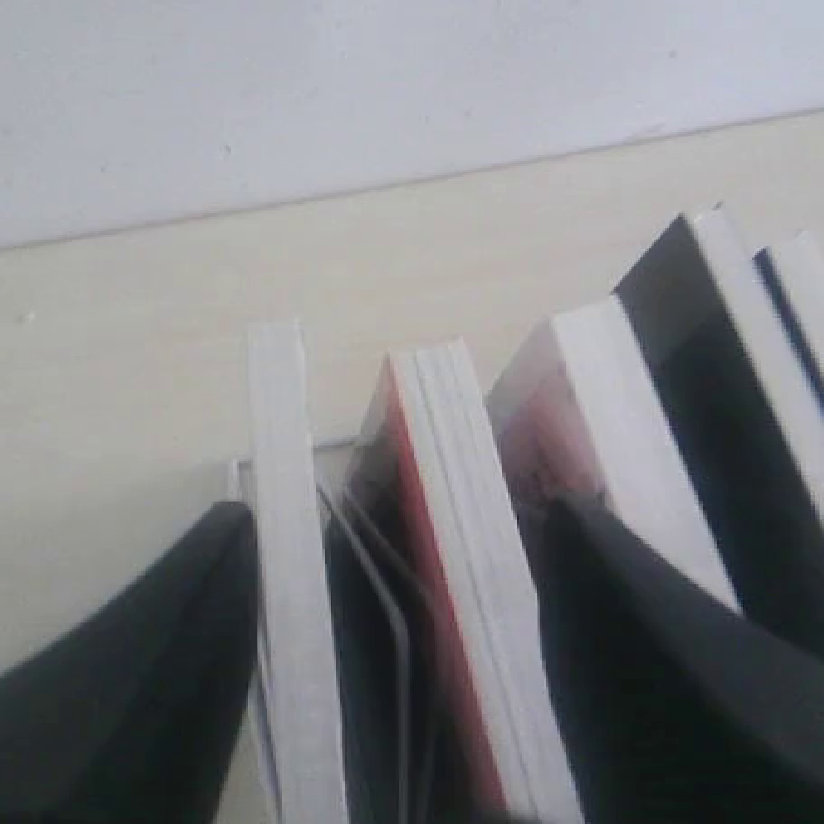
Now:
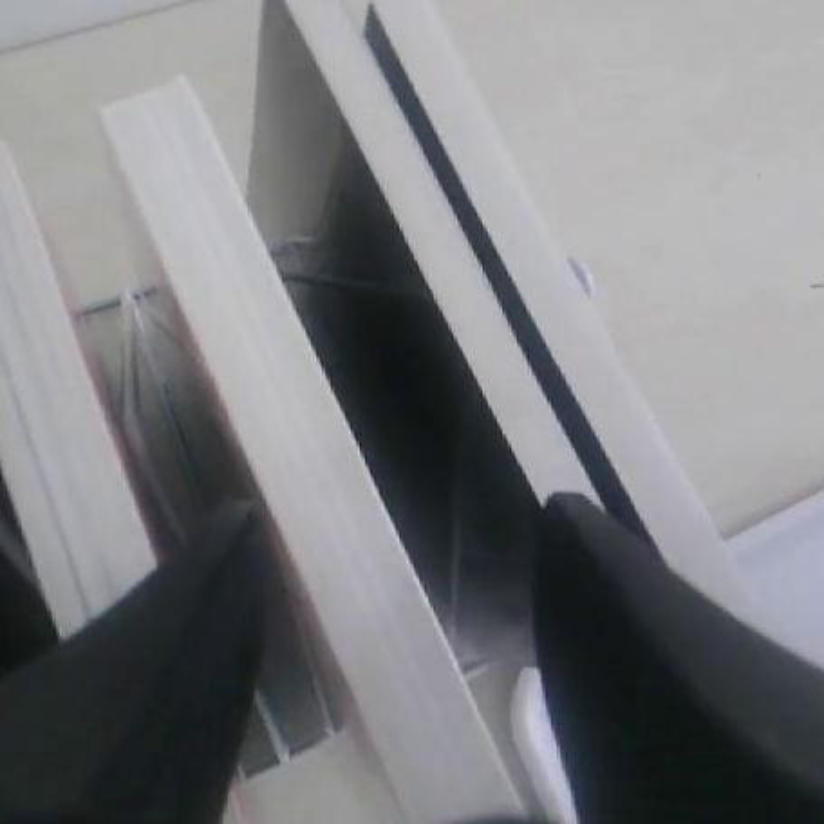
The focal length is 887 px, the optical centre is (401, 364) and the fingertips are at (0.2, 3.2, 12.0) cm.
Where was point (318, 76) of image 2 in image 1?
[714, 293]
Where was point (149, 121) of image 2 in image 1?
[586, 327]
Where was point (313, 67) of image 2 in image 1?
[711, 286]
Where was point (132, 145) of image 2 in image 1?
[574, 345]
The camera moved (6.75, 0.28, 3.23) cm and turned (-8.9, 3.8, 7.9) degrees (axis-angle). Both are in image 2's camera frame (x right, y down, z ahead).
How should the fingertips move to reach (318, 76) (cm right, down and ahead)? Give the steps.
Same point in image 1: (714, 293)
Lens distortion: small
Corrected for the turn = (714, 293) rotated by (8.9, -3.8, -7.9) degrees = (635, 116)
Parallax in x = 635 - 318 = 317 px
Pixels from centre = 635 - 401 = 234 px
Depth = (focal length * move right - pixels from centre * move ahead) / parallax = (887 * 6.75 - 234 * 3.23) / 317 = (5987.25 - 755.82) / 317 = 5231.43 / 317 = 16.5 cm
Right of the camera = (x - centre x) * depth / focal length = (318 - 401) * 16.5 / 887 = -1.5 cm
Down from the camera = (y - centre y) * depth / focal length = (76 - 364) * 16.5 / 887 = -5.4 cm
From the fingertips = (right, down, depth) - fingertips = (-1.5, -5.4, 16.5) - (0.2, 3.2, 12.0) = (-1.7, -8.6, 4.5) cm
Between the fingers? no
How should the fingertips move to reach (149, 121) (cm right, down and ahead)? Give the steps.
Same point in image 1: (586, 327)
Lens distortion: small
Corrected for the turn = (586, 327) rotated by (8.9, -3.8, -7.9) degrees = (512, 167)
Parallax in x = 512 - 149 = 363 px
Pixels from centre = 512 - 401 = 111 px
Depth = (focal length * move right - pixels from centre * move ahead) / parallax = (887 * 6.75 - 111 * 3.23) / 363 = (5987.25 - 358.53) / 363 = 5628.72 / 363 = 15.5 cm
Right of the camera = (x - centre x) * depth / focal length = (149 - 401) * 15.5 / 887 = -4.4 cm
Down from the camera = (y - centre y) * depth / focal length = (121 - 364) * 15.5 / 887 = -4.2 cm
From the fingertips = (right, down, depth) - fingertips = (-4.4, -4.2, 15.5) - (0.2, 3.2, 12.0) = (-4.6, -7.4, 3.5) cm
Between the fingers? no
